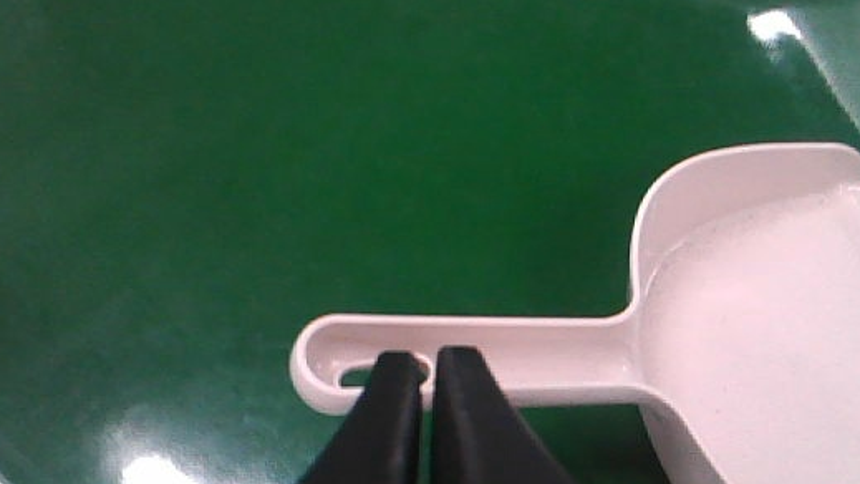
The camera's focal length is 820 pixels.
The lateral offset of the dustpan handle from the gripper fingertips is 43 millimetres right.
The TCP must translate sideways to align with the beige-pink plastic scoop dustpan, by 160 millimetres right.
The axial distance from the jaws to the beige-pink plastic scoop dustpan is 199 millimetres.
Looking down the gripper's axis, the fingertips are behind the dustpan handle by 140 millimetres.
